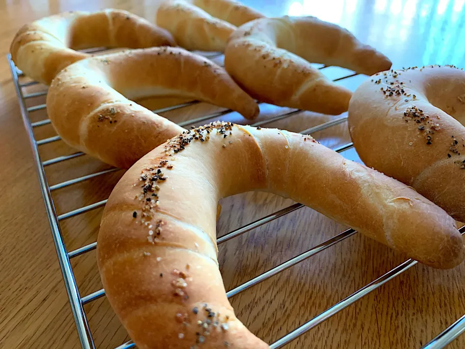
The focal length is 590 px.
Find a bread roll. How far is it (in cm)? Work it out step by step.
Location: (125, 80)
Edge pixels: (50, 117), (231, 79)
Size in the image = sqrt((231 - 50)^2 + (117 - 79)^2) = 185 px
Actual size: about 12.5 cm
Distance from the camera = focal length * actual size / size in the image = 590 * 12.5 / 185 = 39.9 cm
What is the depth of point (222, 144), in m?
0.339
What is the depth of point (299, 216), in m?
0.367
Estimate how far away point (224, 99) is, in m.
0.434
